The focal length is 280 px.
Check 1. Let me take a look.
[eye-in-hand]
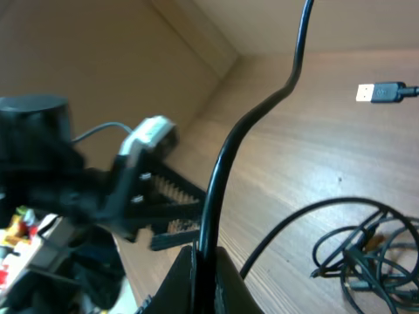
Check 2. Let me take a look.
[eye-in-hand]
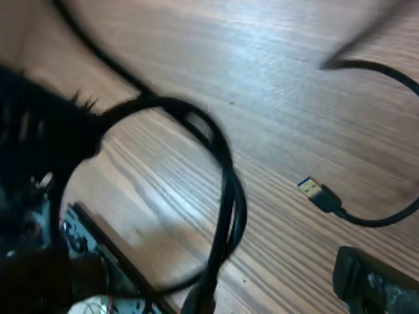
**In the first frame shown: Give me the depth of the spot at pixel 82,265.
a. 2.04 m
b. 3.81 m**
a. 2.04 m

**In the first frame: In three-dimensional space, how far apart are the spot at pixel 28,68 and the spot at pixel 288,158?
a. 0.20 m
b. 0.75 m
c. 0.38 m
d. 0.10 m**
b. 0.75 m

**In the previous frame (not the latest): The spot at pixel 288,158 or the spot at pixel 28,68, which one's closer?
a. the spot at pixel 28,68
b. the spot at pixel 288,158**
b. the spot at pixel 288,158

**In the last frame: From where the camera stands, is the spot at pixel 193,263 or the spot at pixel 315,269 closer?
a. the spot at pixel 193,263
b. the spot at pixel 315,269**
b. the spot at pixel 315,269

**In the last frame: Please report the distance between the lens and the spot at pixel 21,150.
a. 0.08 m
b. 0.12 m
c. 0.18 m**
a. 0.08 m

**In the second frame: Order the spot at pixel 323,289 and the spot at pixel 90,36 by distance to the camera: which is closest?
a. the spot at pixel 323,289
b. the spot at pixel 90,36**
a. the spot at pixel 323,289

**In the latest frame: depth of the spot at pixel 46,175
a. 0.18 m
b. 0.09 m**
b. 0.09 m

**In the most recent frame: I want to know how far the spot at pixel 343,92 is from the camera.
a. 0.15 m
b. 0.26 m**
b. 0.26 m

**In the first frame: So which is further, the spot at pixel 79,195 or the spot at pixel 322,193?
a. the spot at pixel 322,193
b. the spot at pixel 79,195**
a. the spot at pixel 322,193

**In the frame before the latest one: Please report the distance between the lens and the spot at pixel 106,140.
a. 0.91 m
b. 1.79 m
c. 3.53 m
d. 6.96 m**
a. 0.91 m

